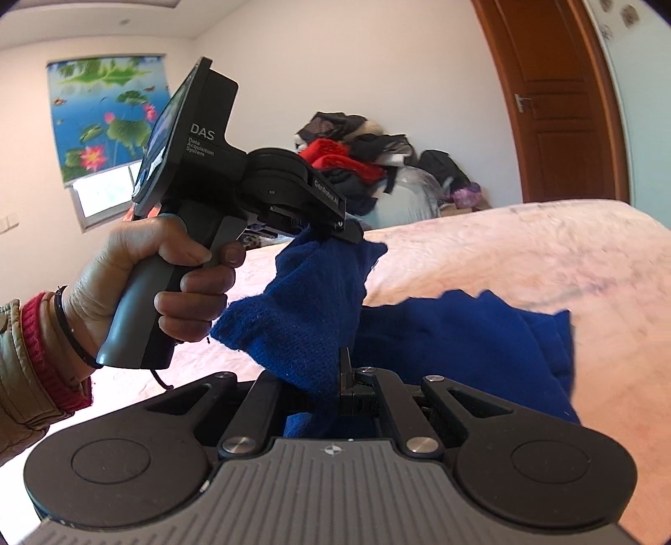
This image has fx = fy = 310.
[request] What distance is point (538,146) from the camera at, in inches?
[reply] 72.1in.
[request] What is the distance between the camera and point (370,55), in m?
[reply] 2.063m.
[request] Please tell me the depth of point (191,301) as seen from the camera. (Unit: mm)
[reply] 174mm.
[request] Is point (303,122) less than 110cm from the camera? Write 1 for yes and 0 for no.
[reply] 0
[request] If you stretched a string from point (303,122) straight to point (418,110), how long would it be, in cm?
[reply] 102.9cm.
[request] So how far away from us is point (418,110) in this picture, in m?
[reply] 2.139m.
